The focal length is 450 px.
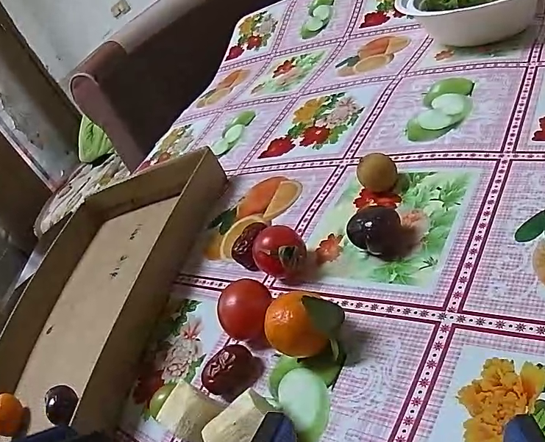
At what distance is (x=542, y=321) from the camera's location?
0.162 meters

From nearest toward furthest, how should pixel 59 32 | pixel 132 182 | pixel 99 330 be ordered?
pixel 99 330 < pixel 132 182 < pixel 59 32

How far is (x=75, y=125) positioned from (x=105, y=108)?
2201 mm

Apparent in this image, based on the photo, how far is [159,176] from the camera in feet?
1.476

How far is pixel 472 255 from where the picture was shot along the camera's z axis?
20.9cm

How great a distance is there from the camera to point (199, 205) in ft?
1.252

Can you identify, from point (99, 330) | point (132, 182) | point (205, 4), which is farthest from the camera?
point (205, 4)

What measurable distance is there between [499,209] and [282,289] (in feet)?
0.438

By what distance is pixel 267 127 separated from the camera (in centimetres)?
46.2

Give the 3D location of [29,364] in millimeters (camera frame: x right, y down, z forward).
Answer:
(-248, 122, 386)

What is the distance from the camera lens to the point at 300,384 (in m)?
0.210

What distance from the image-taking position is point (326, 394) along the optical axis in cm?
19.7

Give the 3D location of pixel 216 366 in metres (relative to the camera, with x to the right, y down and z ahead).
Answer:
(-0.031, 0.074, 0.228)

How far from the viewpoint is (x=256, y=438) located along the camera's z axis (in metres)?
0.098

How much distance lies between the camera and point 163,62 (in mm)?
1534

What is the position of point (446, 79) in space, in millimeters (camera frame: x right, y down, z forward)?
(137, -124, 349)

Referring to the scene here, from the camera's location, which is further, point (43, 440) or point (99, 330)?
point (99, 330)

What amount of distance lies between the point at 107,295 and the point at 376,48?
37.1 cm

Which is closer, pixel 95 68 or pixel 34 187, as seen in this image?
pixel 95 68

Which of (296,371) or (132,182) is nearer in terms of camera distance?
(296,371)

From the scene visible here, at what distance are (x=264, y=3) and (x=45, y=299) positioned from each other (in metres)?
1.771

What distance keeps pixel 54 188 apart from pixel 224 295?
3.373m

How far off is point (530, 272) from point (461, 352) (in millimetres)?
52
